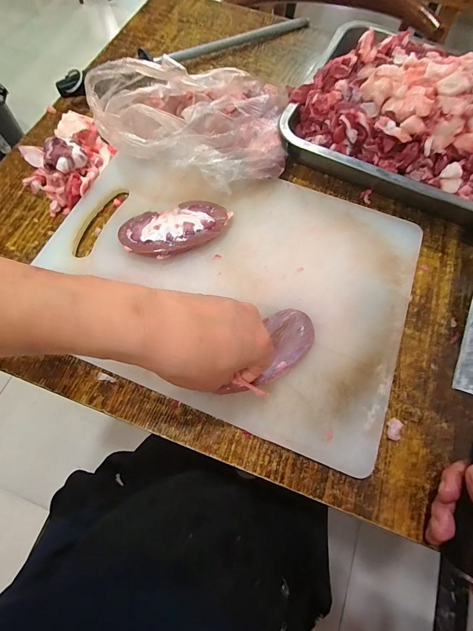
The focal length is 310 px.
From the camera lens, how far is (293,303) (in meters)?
0.329

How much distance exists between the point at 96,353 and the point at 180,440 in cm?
15.2

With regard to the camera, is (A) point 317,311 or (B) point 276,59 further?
(B) point 276,59

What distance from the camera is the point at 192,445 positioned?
0.281m

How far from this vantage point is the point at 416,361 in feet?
1.040

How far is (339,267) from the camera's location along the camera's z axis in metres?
0.344

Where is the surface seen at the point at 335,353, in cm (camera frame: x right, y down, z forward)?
(9.9, 3.8, 30.8)

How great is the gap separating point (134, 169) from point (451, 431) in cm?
45.4

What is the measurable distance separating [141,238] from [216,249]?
0.266 feet

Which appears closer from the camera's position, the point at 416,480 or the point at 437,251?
the point at 416,480

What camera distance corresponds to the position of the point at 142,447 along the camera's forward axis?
0.500 m

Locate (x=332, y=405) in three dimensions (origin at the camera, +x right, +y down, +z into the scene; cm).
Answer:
(9.0, 8.4, 28.6)

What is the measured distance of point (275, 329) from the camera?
306 mm

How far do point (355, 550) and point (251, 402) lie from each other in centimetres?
91.8

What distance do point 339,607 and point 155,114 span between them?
46.47 inches

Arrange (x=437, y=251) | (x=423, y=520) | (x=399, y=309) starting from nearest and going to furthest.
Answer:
(x=423, y=520)
(x=399, y=309)
(x=437, y=251)

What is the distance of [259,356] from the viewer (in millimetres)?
218

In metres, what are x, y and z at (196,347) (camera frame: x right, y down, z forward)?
(-0.024, 0.019, 0.185)

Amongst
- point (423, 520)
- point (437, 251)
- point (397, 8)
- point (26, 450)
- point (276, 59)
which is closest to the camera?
point (423, 520)

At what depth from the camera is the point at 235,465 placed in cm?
27.7

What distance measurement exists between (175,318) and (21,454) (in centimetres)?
107.0

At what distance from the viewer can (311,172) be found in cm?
41.1

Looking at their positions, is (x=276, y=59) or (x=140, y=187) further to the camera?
(x=276, y=59)
